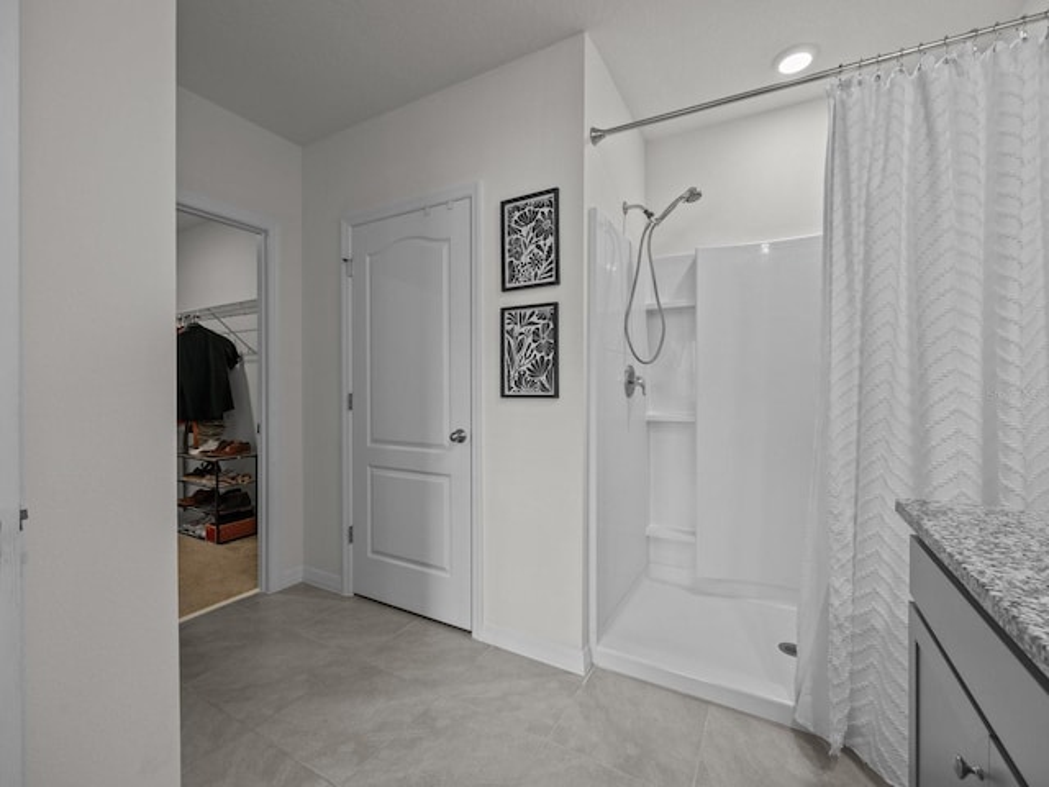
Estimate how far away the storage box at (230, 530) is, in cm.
363.3
